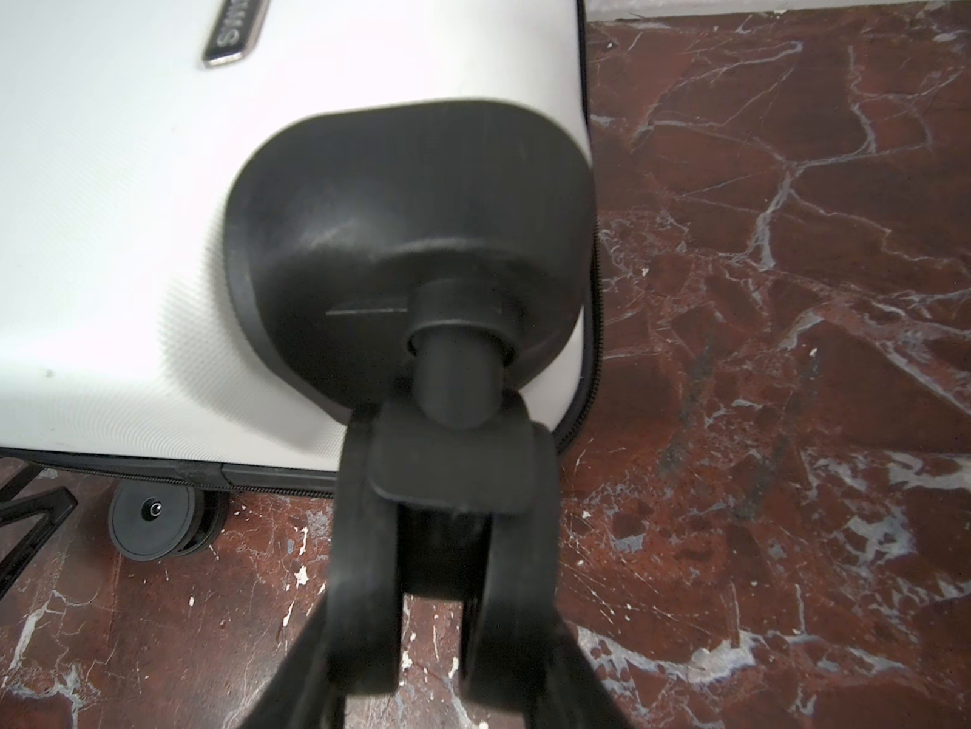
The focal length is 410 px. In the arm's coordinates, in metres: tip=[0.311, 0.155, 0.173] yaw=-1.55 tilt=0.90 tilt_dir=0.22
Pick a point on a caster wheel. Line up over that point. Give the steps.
Caster wheel: pixel (166, 520)
Spot straight below the gripper: (423, 603)
Offset right in the picture: about -0.200 m
Offset up in the picture: about 0.032 m
Picture right, in the arm's axes = (cos(yaw), sin(yaw)) = (cos(-1.55), sin(-1.55)) = (0.021, -1.000)
Picture up, in the arm's axes = (-sin(yaw), cos(yaw)) = (1.000, 0.021)
Move = offset right * picture right + offset up * picture up = -0.200 * (0.021, -1.000) + 0.032 * (1.000, 0.021) = (0.028, 0.201) m
Goal = tip + move = (0.311, 0.155) + (0.028, 0.201) = (0.339, 0.356) m
Distance to move = sqrt(0.028^2 + 0.201^2) = 0.203 m
Already lined up (within 0.02 m)? 0.203 >= 0.02, so no
